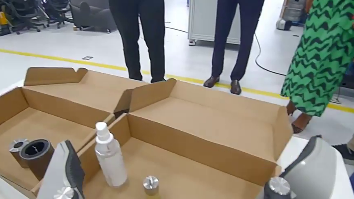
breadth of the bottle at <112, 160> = 4 centimeters
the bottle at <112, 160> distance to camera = 32 centimeters
